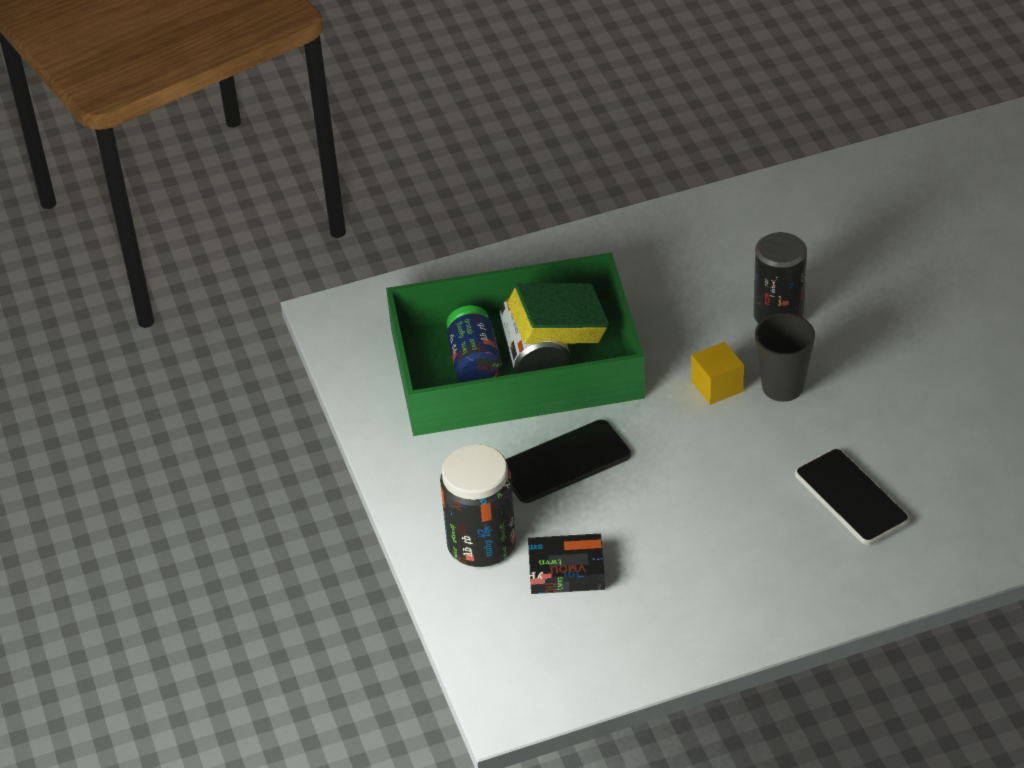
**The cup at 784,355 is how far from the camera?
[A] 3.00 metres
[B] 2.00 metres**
[A]

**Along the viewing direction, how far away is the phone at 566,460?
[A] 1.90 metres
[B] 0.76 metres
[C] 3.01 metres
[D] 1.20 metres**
[C]

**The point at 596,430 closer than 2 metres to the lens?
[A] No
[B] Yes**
[A]

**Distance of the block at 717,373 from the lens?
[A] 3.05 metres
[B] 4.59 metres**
[A]

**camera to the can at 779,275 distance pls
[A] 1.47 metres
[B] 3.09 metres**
[B]

